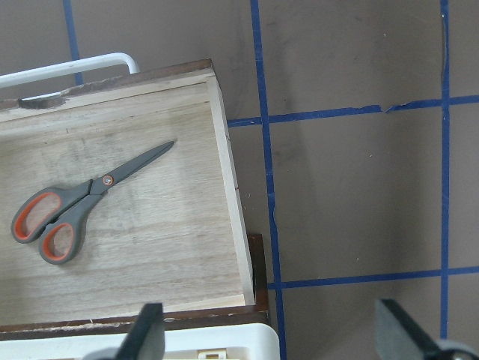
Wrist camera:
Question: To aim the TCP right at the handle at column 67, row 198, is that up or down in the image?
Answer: up

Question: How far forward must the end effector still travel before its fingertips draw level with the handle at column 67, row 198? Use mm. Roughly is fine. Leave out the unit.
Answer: 208

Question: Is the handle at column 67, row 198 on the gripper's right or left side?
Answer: left

